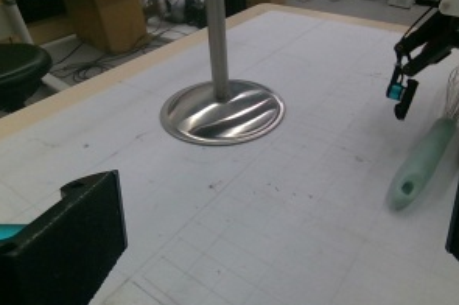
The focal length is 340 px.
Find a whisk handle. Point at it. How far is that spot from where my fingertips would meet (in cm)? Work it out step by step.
Where the fingertips would meet: pixel (281, 188), depth ≈ 11.4 cm
Whisk handle: pixel (413, 176), depth ≈ 28.3 cm
Forward = object depth − fingertip depth = 28.3 − 11.4 = 16.9 cm
Right of the fingertips ≈ 12.6 cm
Down from the fingertips ≈ 0.1 cm
Total distance = √(forward² + right² + down²) = √(16.9² + 12.6² + 0.1²) = 21.1 cm
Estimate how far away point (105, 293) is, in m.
0.231
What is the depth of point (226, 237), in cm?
26.6
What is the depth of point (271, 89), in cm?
45.0
